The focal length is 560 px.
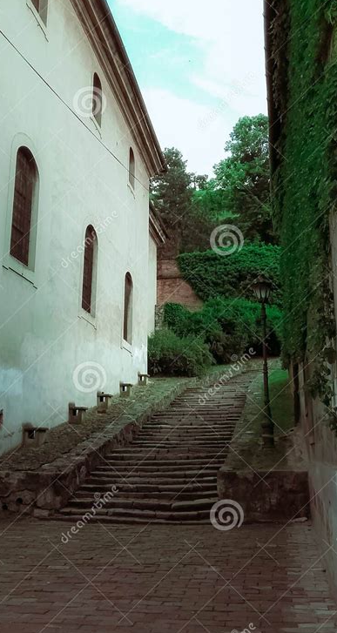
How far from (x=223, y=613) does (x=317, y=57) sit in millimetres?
4942

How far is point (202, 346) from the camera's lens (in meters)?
24.2

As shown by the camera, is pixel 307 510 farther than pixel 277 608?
Yes

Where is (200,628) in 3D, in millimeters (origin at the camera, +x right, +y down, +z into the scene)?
(243, 2350, 4188)

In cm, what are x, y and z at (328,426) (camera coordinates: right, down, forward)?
(149, 102, 518)

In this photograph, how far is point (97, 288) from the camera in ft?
49.9

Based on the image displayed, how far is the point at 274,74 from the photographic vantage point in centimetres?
858

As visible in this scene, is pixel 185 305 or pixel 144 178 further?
pixel 185 305

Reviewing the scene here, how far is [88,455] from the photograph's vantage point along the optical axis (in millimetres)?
10110

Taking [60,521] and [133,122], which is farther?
[133,122]

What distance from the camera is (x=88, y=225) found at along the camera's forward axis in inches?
577

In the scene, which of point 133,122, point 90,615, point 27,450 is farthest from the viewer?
point 133,122

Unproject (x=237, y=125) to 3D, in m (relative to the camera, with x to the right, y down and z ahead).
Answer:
(4.89, -13.56, 39.73)

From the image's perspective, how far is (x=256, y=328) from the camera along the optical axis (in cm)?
2661

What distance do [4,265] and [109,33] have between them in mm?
9689

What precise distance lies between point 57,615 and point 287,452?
5.90 meters

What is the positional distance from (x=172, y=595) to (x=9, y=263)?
6.73 metres

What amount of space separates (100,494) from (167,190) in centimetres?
3072

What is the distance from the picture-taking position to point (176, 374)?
2318 cm

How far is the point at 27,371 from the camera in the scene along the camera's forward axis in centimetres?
1062

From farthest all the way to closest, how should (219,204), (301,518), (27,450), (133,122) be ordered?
(219,204), (133,122), (27,450), (301,518)

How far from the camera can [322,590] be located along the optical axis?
5099 millimetres

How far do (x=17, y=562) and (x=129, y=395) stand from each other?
10.9 meters
